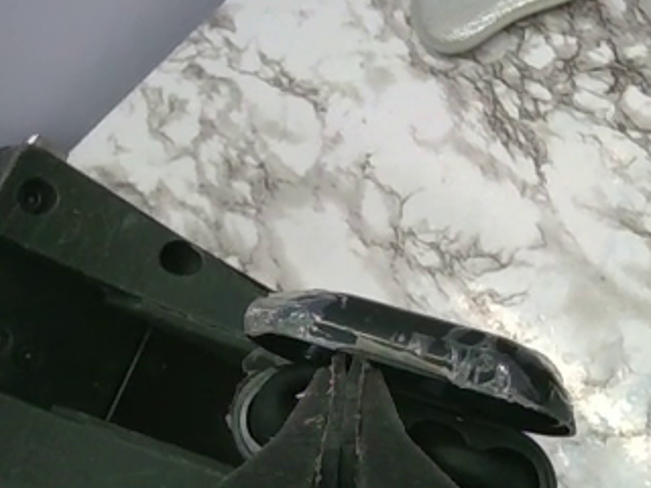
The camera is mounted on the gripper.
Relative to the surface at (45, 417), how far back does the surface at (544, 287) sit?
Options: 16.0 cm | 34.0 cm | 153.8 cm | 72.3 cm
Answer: 34.0 cm
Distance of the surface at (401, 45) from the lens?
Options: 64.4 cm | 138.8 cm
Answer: 64.4 cm
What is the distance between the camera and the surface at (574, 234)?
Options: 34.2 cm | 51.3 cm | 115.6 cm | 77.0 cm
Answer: 51.3 cm
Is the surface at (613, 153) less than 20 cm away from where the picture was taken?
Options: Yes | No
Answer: No
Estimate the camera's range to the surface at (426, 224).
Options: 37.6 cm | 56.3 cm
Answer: 56.3 cm
